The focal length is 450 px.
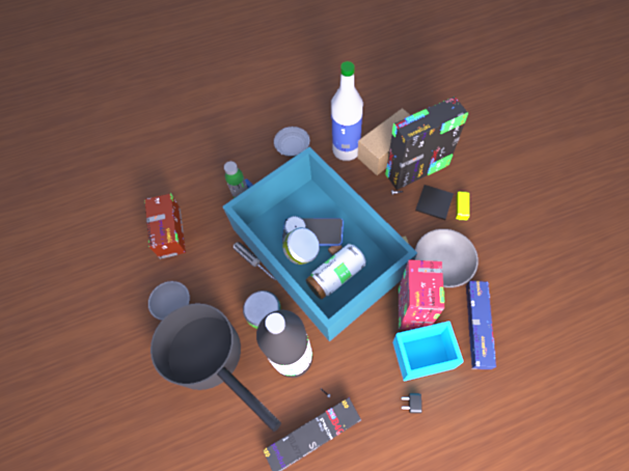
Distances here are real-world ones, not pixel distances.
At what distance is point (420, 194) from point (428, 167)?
73 mm

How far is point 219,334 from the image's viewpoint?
1053 millimetres

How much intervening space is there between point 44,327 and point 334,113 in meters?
0.846

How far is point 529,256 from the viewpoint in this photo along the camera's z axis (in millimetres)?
1095

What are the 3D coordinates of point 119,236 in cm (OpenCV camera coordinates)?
(-49.3, 0.1, 118.4)

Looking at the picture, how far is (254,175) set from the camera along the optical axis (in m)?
1.242

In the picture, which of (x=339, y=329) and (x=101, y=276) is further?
(x=101, y=276)

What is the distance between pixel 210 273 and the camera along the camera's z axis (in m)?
1.125

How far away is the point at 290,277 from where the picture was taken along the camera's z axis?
98.0cm

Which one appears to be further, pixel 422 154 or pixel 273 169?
pixel 273 169

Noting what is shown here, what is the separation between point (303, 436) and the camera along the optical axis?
915 mm

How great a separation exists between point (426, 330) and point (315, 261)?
32.1 cm

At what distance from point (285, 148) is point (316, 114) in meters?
0.149

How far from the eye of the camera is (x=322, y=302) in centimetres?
107.3

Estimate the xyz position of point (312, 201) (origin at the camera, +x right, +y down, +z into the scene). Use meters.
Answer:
(-0.003, -0.089, 1.194)

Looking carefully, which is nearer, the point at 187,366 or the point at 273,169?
the point at 187,366

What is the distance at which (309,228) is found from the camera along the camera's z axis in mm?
1137
